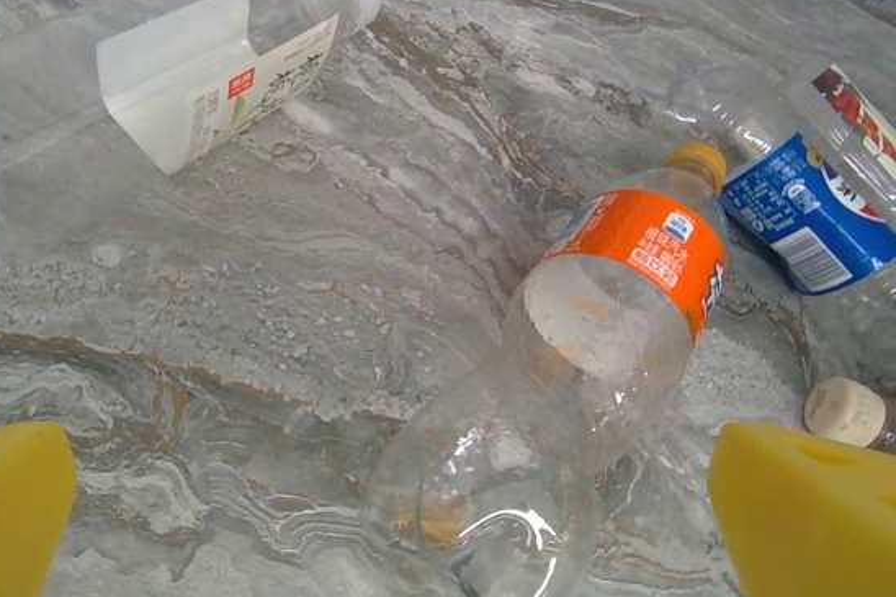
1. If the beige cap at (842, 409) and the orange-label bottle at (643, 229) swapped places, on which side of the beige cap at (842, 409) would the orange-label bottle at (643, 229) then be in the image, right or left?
right
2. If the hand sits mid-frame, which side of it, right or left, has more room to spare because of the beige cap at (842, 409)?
left
